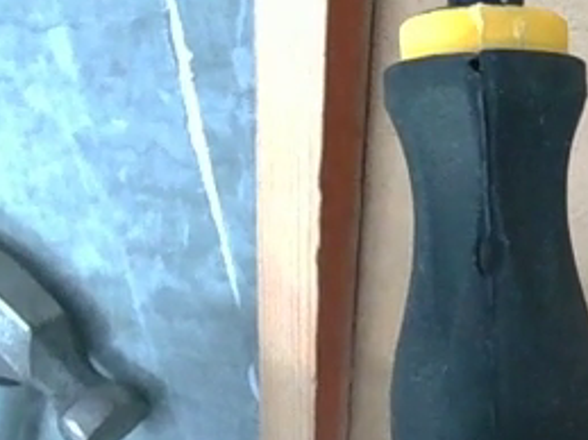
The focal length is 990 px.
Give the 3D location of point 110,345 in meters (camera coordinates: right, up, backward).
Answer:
(-0.044, -0.032, -0.267)

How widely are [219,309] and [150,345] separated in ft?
0.106

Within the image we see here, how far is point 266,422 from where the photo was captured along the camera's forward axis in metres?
0.201

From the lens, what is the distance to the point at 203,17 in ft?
0.654

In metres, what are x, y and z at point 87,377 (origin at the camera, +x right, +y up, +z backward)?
(-0.049, -0.039, -0.261)

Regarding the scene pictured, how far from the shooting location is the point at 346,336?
18.1 cm

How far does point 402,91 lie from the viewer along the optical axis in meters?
0.106

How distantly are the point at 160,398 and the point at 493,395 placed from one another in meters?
0.177

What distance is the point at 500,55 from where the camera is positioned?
0.101 m

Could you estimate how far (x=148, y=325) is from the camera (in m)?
0.251

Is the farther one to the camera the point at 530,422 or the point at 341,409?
the point at 341,409

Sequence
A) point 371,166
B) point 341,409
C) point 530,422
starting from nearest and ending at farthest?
point 530,422
point 371,166
point 341,409

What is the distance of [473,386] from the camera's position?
9.4cm

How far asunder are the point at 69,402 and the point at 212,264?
61 mm

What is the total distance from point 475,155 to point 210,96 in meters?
0.112

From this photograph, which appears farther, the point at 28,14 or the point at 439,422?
the point at 28,14

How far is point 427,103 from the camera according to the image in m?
0.104

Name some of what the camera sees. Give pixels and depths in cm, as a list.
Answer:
- black-and-yellow screwdriver (493, 361): 9.5 cm
